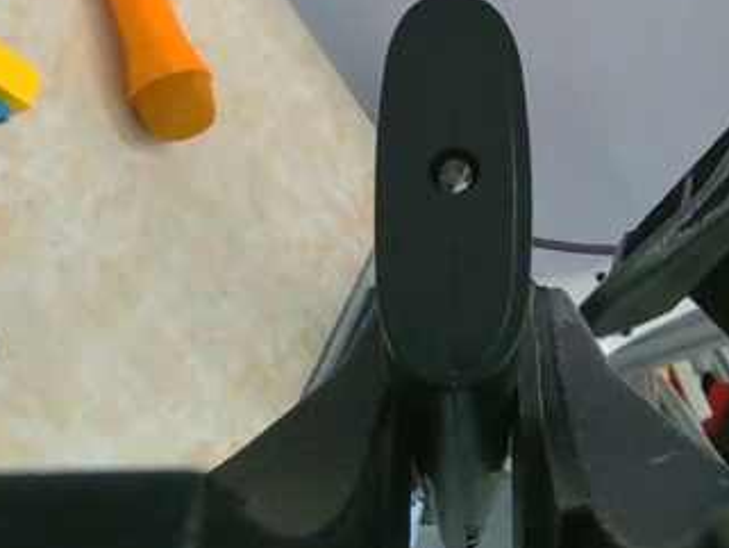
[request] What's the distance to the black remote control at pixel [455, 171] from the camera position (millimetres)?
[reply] Approx. 94 millimetres
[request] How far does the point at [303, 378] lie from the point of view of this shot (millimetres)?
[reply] Approx. 656 millimetres
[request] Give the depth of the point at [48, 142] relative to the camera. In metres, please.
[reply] Approx. 0.544 metres
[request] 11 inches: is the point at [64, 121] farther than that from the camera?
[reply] Yes
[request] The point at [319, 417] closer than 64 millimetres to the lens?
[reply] No
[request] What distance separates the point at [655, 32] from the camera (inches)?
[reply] Approx. 31.2 inches
